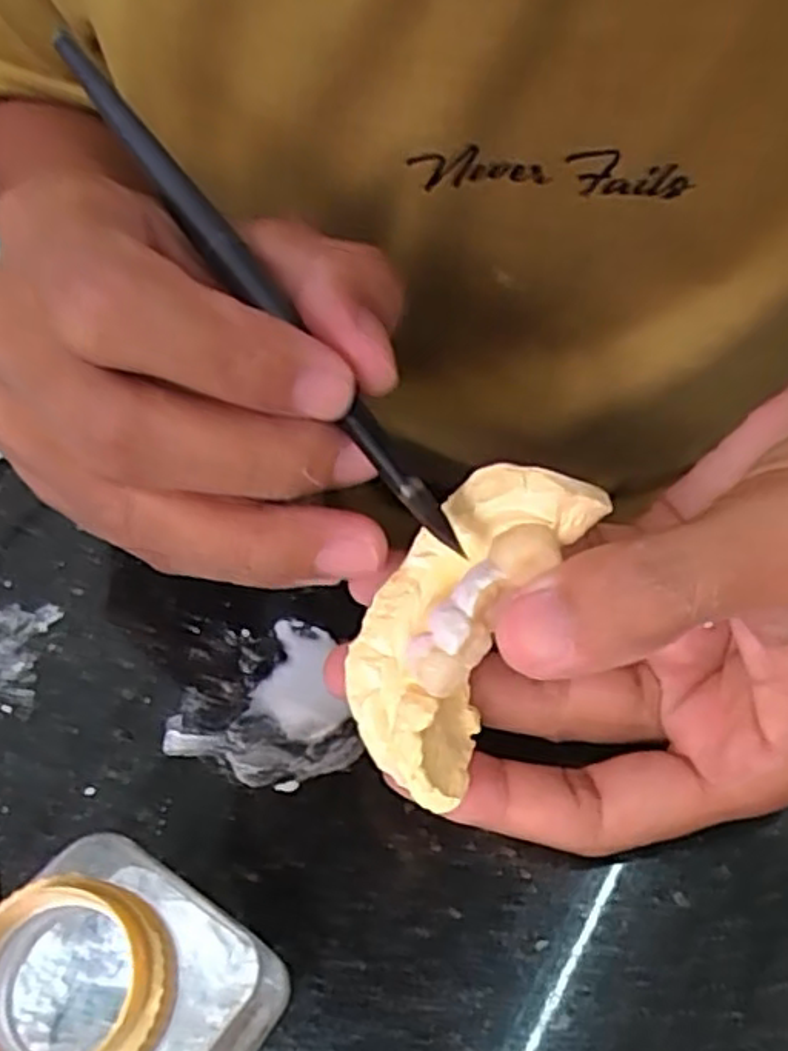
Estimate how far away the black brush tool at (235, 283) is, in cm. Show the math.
Edges: (55, 43), (458, 539)
Real span parallel to the image plane: about 13.2 cm
Span in pixels = sqrt((458 - 55)^2 + (539 - 43)^2) = 639 px
Focal length: about 860 px
Depth = focal length * real span / span in pixels = 860 * 13.2 / 639 = 17.8 cm
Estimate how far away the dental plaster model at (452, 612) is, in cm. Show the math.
Edges: (547, 469), (387, 782)
Real span parallel to the image plane: about 6.4 cm
Span in pixels = sqrt((547 - 387)^2 + (782 - 469)^2) = 352 px
Depth = focal length * real span / span in pixels = 860 * 6.4 / 352 = 15.6 cm
